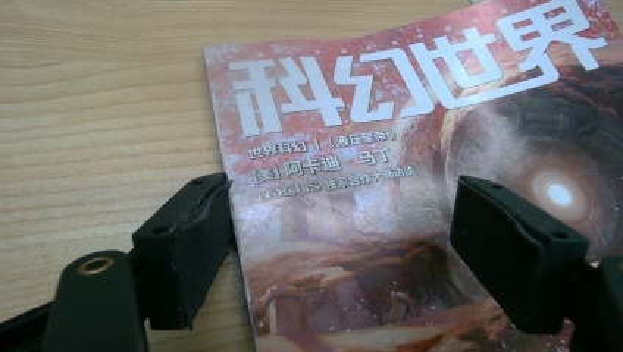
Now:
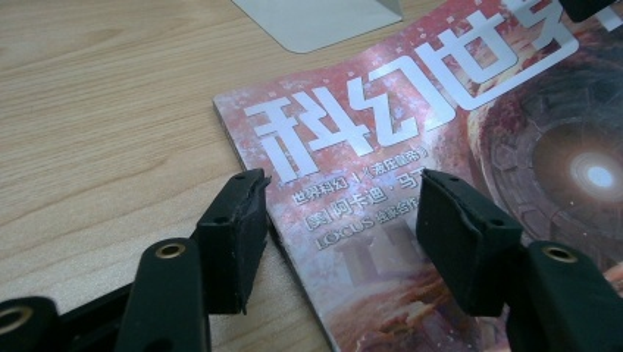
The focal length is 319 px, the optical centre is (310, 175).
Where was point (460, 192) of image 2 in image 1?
on the gripper
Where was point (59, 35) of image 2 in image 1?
out of view
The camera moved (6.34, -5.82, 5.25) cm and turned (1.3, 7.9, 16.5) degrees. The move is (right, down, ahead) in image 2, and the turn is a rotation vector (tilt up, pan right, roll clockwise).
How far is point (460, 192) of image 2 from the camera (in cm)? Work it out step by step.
Same point in image 1: it moves with the camera, so can't triangulate
Depth by eye ≈ 7.7 cm
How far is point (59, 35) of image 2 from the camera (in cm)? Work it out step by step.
Same point in image 1: out of view, so can't triangulate
Depth by eye ≈ 15.5 cm
